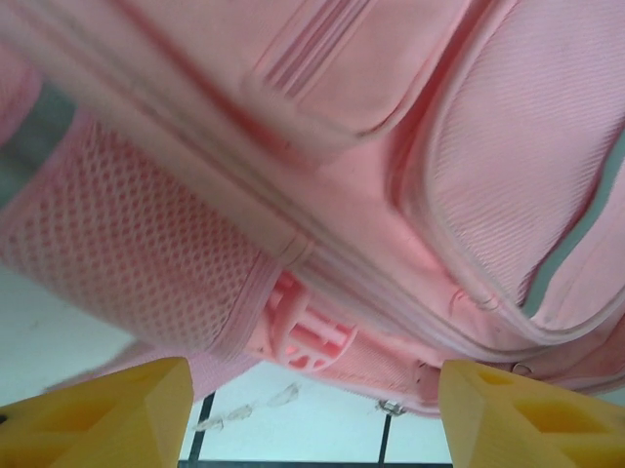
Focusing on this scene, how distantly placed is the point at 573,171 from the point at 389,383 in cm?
12.0

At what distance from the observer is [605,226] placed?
0.571 ft

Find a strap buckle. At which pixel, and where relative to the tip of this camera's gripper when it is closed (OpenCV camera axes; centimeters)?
(312,336), offset (-0.1, 0.3, 4.7)

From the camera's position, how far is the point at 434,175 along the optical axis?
12.9 centimetres

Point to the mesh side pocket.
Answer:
(127, 244)

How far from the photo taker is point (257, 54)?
0.10m

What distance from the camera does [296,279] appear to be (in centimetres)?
13.0

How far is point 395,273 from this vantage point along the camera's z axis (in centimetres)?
14.1

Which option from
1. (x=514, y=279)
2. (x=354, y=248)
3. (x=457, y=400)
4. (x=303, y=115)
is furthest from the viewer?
(x=514, y=279)

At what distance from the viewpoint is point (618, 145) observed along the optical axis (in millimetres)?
168

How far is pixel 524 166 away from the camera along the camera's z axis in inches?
5.89

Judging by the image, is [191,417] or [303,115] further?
[191,417]

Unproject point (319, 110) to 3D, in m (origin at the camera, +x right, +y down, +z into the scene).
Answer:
(0.003, -0.036, 0.110)

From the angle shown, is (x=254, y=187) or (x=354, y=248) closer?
(x=254, y=187)

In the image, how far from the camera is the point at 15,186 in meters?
0.09

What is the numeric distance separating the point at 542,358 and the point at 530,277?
0.194 ft

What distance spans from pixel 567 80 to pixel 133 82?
0.16 metres

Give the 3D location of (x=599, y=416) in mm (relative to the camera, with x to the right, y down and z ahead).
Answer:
(48, 30, 64)
